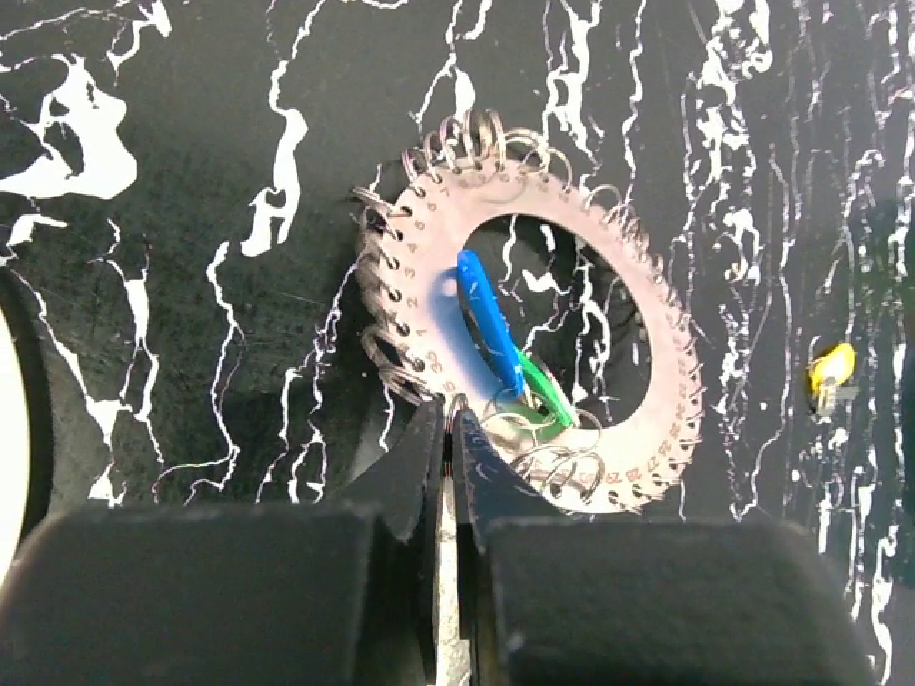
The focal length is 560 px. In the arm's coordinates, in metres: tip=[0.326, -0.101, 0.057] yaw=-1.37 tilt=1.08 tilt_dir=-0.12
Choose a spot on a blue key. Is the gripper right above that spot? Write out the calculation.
Blue key: at (472, 275)
Going straight down, the gripper lands at: (380, 419)
Error right in the picture ≈ 0.018 m
Error up in the picture ≈ 0.046 m
Picture right, in the arm's axes = (cos(yaw), sin(yaw)) = (cos(-1.37), sin(-1.37)) = (0.199, -0.980)
Picture up, in the arm's axes = (-sin(yaw), cos(yaw)) = (0.980, 0.199)
Move = error right × picture right + error up × picture up = 0.018 × (0.199, -0.980) + 0.046 × (0.980, 0.199) = (0.049, -0.008) m
New position = tip + move = (0.326, -0.101) + (0.049, -0.008) = (0.375, -0.109) m
Distance to move = √(0.049² + (-0.008)²) = 0.050 m
Lined up (within 0.02 m)? 0.050 ≥ 0.02, so no
